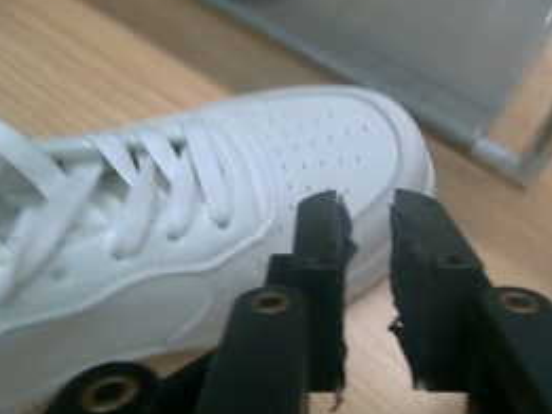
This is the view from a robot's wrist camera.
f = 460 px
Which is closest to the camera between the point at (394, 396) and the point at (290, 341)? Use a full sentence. Looking at the point at (394, 396) and the point at (290, 341), the camera sits closer to the point at (290, 341).
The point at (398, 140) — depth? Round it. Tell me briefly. The camera depth at the point at (398, 140) is 18 cm.
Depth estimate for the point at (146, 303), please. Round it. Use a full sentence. Relative to the camera, the point at (146, 303) sits at a depth of 15 cm.
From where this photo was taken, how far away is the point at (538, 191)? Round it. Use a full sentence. The point at (538, 191) appears at a camera distance of 22 cm.
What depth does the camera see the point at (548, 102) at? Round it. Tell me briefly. The point at (548, 102) is at a depth of 24 cm.
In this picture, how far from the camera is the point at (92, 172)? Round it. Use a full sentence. The camera sees the point at (92, 172) at a depth of 15 cm.
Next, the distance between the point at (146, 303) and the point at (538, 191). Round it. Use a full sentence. The segment joining the point at (146, 303) and the point at (538, 191) has a length of 19 cm.
